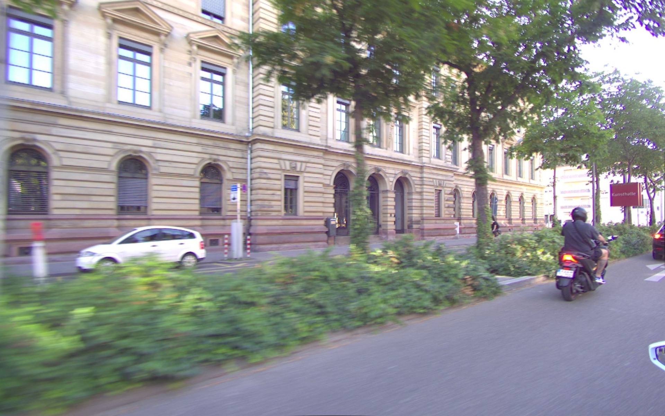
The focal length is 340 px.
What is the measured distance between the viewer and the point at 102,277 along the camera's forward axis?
9.89 meters

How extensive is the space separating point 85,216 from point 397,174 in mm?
19168

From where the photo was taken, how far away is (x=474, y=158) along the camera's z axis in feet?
37.1

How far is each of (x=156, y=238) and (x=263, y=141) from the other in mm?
8089

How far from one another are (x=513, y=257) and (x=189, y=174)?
46.1 ft

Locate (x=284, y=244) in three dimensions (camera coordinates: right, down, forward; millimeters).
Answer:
(-2668, 1752, 18190)

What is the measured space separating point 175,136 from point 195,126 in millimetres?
1009

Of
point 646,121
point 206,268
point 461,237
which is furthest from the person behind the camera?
point 461,237

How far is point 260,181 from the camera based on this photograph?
57.7 ft

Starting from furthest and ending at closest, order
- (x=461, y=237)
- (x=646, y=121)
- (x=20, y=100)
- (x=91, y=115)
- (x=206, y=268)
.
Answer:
1. (x=461, y=237)
2. (x=646, y=121)
3. (x=91, y=115)
4. (x=20, y=100)
5. (x=206, y=268)

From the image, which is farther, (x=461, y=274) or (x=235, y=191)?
(x=235, y=191)

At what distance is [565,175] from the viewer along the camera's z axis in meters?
62.6

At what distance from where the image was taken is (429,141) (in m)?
27.1

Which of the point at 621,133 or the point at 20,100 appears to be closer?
the point at 20,100

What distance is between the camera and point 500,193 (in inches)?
1443

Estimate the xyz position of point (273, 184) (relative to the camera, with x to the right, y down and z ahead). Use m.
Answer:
(-3.23, -1.32, 18.00)

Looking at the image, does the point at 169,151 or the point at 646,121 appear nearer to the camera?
the point at 169,151

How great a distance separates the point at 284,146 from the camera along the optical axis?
18561mm

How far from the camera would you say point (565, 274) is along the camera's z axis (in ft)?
19.4

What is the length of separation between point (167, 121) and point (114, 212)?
4.41m

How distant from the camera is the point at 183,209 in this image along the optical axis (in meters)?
16.1

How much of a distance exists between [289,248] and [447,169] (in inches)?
660

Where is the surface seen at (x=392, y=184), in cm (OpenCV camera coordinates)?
(464, -199, 2741)
